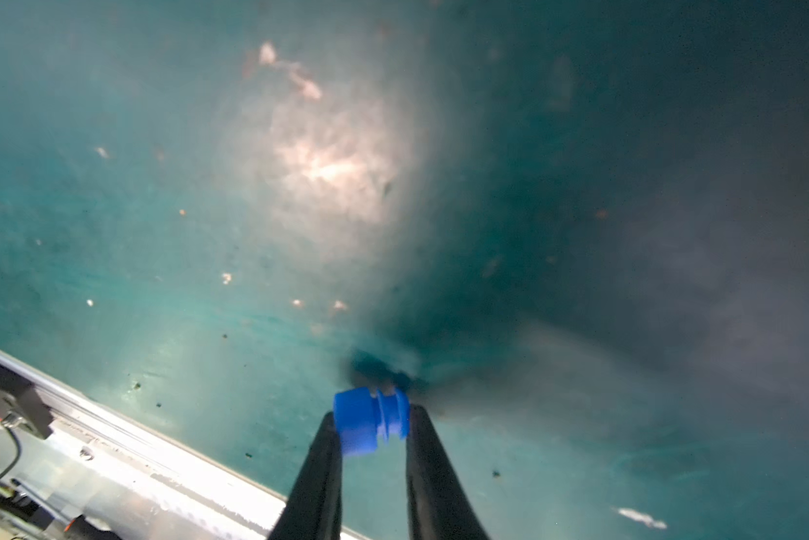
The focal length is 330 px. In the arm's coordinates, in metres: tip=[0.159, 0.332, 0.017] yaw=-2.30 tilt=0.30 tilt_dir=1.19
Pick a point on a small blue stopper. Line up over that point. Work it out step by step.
Small blue stopper: at (367, 423)
Where the gripper would land: (368, 432)
Error right in the picture ≈ 0.001 m
Error up in the picture ≈ 0.013 m
Picture right, in the arm's axes = (cos(yaw), sin(yaw)) = (cos(-2.30), sin(-2.30)) = (-0.666, -0.746)
Picture up, in the arm's axes = (-sin(yaw), cos(yaw)) = (0.746, -0.666)
Move = error right × picture right + error up × picture up = 0.001 × (-0.666, -0.746) + 0.013 × (0.746, -0.666) = (0.009, -0.009) m
Goal = tip + move = (0.159, 0.332) + (0.009, -0.009) = (0.168, 0.323) m
Distance to move = √(0.009² + (-0.009)²) = 0.013 m
Lined up to begin with (within 0.02 m)? 0.013 < 0.02, so yes
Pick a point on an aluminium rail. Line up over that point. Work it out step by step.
Aluminium rail: at (162, 459)
Where the gripper would land: (368, 432)
Error right in the picture ≈ -0.132 m
Error up in the picture ≈ -0.114 m
Picture right, in the arm's axes = (cos(yaw), sin(yaw)) = (cos(-2.30), sin(-2.30)) = (-0.666, -0.746)
Picture up, in the arm's axes = (-sin(yaw), cos(yaw)) = (0.746, -0.666)
Move = error right × picture right + error up × picture up = -0.132 × (-0.666, -0.746) + (-0.114) × (0.746, -0.666) = (0.003, 0.174) m
Goal = tip + move = (0.159, 0.332) + (0.003, 0.174) = (0.162, 0.506) m
Distance to move = √(0.003² + 0.174²) = 0.174 m
Lined up to begin with (within 0.02 m)? 0.174 ≥ 0.02, so no
